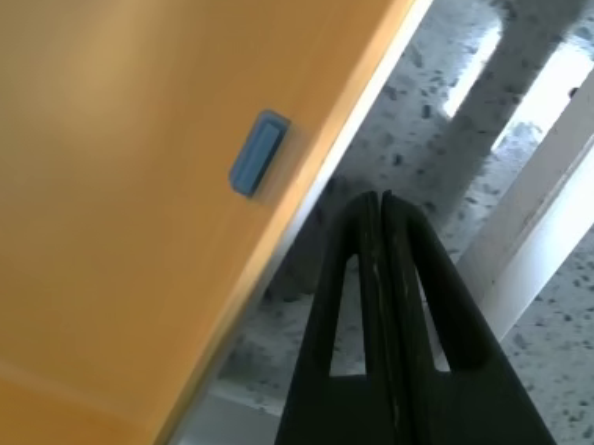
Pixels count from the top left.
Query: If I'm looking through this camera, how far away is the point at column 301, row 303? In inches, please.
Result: Roughly 5.5 inches.
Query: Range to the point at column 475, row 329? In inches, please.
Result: 3.2 inches or so.
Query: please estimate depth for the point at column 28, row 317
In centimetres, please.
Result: About 13.8 centimetres.
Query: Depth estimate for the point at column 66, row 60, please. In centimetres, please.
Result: That's 11.5 centimetres.
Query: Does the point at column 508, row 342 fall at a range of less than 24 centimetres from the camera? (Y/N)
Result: Y.
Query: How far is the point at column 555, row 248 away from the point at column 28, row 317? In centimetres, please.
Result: 13.0 centimetres or so.
